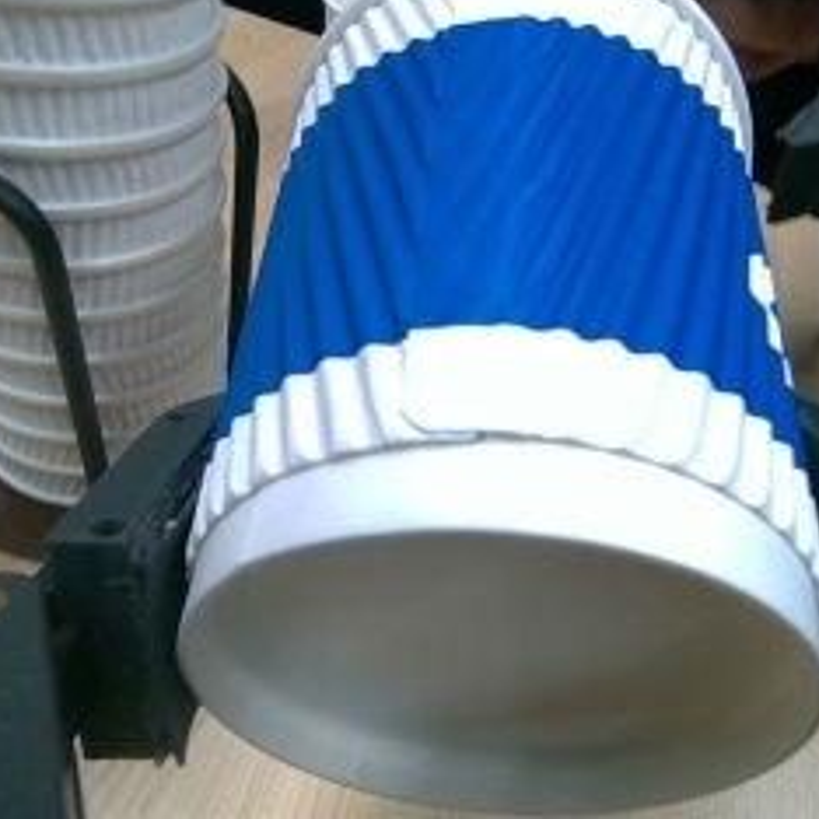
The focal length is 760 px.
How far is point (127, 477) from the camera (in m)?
0.077
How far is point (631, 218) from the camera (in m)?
0.070
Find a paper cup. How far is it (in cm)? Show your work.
Location: (502, 631)
Edges: (229, 395), (789, 395)
Size in pixels = 789 − 229 = 560 px
True size ≈ 5.1 cm
Distance from the camera = focal length × true size ÷ size in pixels = 760 × 5.1 ÷ 560 = 6.9 cm
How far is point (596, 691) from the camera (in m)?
0.072
